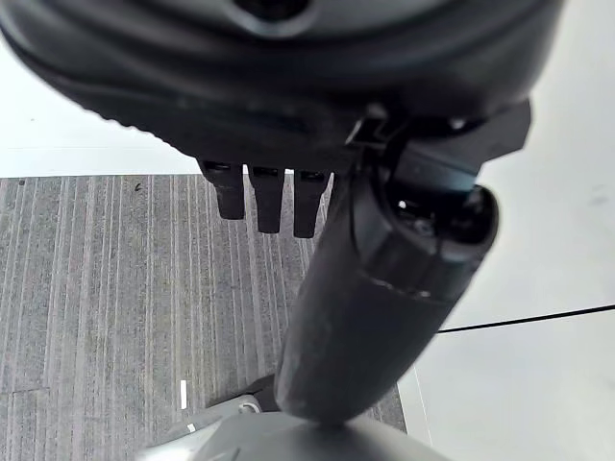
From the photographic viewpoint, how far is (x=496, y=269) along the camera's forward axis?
344mm

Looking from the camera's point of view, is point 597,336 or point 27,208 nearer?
point 597,336

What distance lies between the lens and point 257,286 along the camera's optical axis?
628 millimetres

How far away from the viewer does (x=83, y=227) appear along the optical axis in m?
0.605

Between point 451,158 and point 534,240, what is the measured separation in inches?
11.77

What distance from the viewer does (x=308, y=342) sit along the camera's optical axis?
0.073 metres

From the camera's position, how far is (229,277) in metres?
0.625

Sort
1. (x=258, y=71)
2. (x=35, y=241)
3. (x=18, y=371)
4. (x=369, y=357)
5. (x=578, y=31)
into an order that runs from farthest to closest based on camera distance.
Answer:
(x=35, y=241)
(x=18, y=371)
(x=578, y=31)
(x=369, y=357)
(x=258, y=71)

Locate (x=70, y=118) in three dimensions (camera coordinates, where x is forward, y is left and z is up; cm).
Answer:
(52.8, 45.7, 22.5)

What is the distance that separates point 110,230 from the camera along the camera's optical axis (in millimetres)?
615

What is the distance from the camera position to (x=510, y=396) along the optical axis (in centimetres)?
34.8

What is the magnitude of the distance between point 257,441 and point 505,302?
1.068 feet

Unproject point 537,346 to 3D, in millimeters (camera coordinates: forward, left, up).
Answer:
(302, -224, -108)

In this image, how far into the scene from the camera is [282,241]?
0.673 m

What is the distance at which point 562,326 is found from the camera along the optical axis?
0.271m

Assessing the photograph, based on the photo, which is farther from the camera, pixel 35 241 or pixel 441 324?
pixel 35 241

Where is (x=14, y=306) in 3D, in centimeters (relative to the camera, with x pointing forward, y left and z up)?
(52.9, 56.5, -12.0)

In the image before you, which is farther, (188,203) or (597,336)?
(188,203)

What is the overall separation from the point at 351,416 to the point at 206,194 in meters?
0.673

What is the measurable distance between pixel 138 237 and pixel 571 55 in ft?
2.365

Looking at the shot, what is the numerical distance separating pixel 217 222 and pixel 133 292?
0.713ft

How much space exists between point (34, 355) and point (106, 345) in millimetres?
114

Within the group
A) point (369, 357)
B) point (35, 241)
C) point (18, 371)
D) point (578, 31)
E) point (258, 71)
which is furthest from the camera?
point (35, 241)
